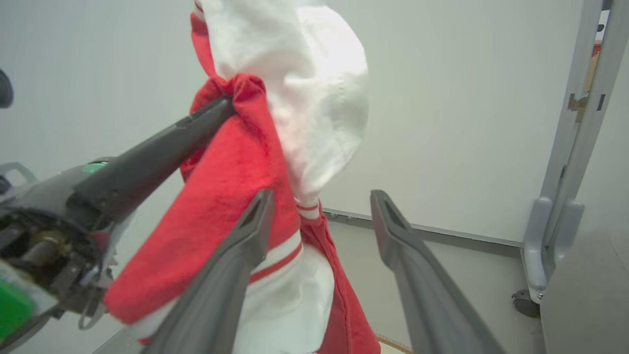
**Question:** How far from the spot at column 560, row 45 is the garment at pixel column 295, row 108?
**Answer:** Approximately 68.9 centimeters

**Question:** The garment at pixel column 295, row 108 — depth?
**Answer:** Approximately 12.5 centimeters

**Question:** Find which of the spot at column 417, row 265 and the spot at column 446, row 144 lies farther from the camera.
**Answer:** The spot at column 446, row 144

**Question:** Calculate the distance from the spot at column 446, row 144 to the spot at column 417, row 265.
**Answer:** Approximately 71.5 centimeters

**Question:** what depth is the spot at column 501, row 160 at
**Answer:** Approximately 62.9 centimeters

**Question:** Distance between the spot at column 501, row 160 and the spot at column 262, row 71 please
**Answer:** Approximately 72.5 centimeters

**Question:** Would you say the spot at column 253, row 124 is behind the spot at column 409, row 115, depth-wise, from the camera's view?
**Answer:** No

